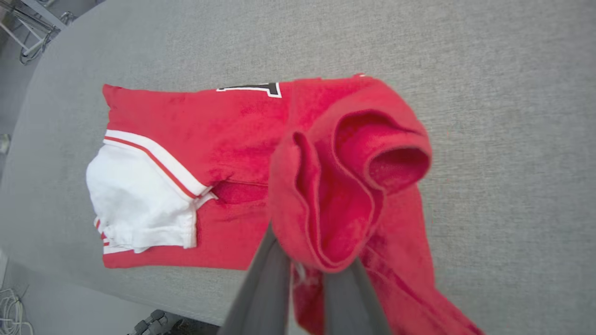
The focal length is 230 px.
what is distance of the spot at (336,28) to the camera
0.191 meters
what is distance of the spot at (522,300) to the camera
0.127 meters
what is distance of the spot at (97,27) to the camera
0.362 meters
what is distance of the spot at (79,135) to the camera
0.307 meters
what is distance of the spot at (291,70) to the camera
0.198 meters
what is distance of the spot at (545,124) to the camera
0.132 meters
